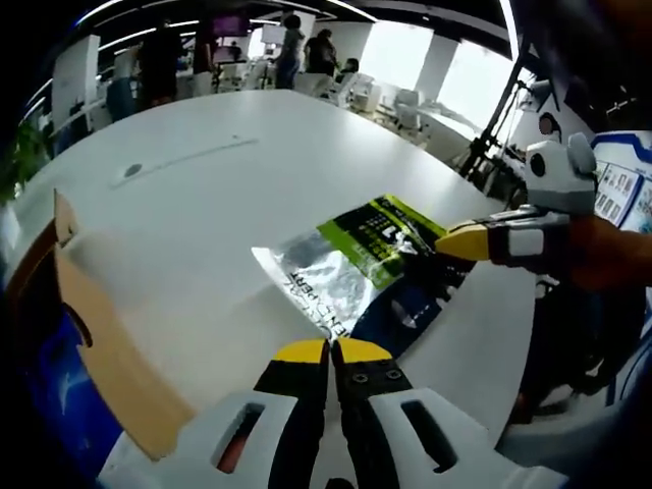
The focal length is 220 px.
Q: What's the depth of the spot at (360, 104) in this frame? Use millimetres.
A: 3805
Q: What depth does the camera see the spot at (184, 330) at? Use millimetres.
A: 128
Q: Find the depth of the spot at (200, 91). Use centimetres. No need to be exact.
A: 169
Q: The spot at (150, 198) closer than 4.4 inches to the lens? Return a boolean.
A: False
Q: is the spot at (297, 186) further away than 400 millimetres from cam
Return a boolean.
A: False
